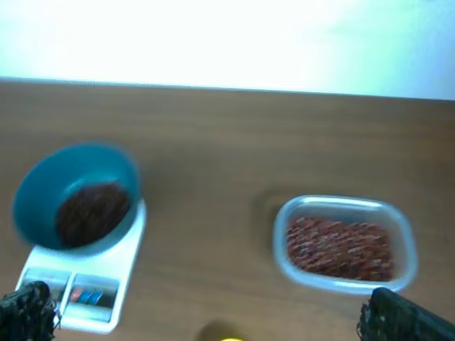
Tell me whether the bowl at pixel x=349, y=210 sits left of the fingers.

no

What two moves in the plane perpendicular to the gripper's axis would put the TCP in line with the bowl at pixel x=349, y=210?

Go 18.1 cm to the right and 14.8 cm down.

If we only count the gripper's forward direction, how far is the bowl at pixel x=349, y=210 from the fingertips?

That'd be 31.3 cm.

